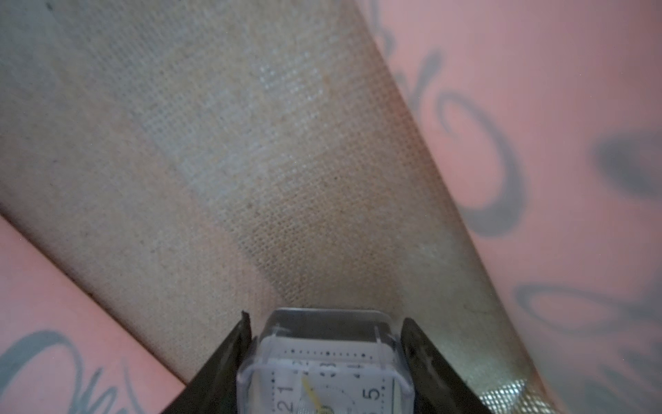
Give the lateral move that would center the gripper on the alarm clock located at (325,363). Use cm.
0.1 cm to the left

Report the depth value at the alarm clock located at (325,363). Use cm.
about 7.0 cm

